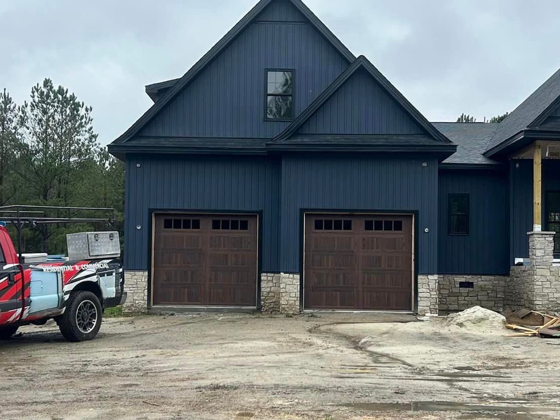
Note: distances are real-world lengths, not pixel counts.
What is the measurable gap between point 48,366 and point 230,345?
11.3ft

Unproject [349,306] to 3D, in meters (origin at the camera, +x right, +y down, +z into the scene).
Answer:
(1.81, 2.50, 19.63)

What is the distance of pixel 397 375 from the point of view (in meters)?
10.1

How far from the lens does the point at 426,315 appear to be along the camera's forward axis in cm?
1893

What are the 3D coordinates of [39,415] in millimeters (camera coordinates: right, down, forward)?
(-2330, 1994, 7304)

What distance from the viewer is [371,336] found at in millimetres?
14679

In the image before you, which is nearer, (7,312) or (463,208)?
(7,312)

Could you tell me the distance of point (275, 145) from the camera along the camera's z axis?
19508 mm

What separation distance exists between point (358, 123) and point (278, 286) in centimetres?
471

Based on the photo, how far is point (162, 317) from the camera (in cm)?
1923

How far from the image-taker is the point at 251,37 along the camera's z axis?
21.5m

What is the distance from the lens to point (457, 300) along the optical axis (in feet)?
72.2

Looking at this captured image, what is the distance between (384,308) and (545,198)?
237 inches

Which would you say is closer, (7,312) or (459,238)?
(7,312)

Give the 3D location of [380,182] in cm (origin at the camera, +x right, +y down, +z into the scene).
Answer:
(259, -72, 1960)

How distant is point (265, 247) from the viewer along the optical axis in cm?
2044

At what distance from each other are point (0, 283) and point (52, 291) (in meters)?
1.32

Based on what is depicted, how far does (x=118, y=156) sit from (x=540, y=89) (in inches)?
557

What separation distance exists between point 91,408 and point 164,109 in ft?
46.8

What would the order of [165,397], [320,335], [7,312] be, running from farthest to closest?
[320,335], [7,312], [165,397]

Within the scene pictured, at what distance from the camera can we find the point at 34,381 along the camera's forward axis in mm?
9347

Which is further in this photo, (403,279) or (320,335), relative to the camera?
(403,279)

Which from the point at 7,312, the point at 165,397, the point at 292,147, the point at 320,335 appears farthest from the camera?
the point at 292,147
